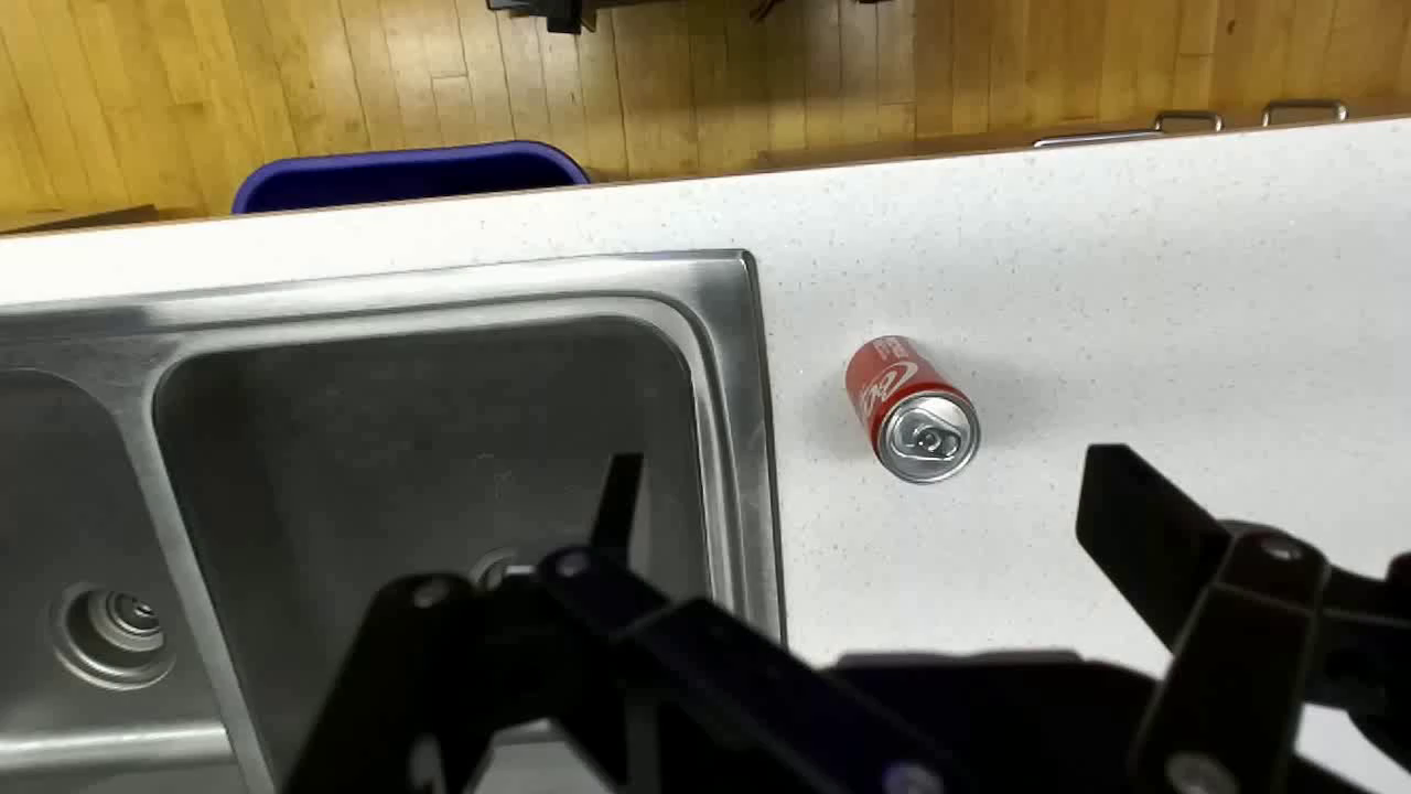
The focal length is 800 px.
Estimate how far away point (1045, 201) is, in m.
0.481
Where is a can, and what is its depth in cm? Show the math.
Pixel: (913, 409)
Edges: (871, 446), (943, 376)
Span in pixels = √((943 - 871)² + (446 - 376)²) = 100 px
True span ≈ 5.2 cm
Distance = focal length · true span / span in pixels = 800 · 5.2 / 100 = 41.6 cm
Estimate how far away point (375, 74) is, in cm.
127.7
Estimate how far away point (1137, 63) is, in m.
1.272
